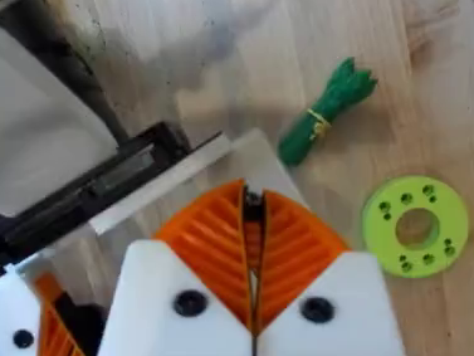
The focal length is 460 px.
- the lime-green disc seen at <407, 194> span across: 8.9cm.
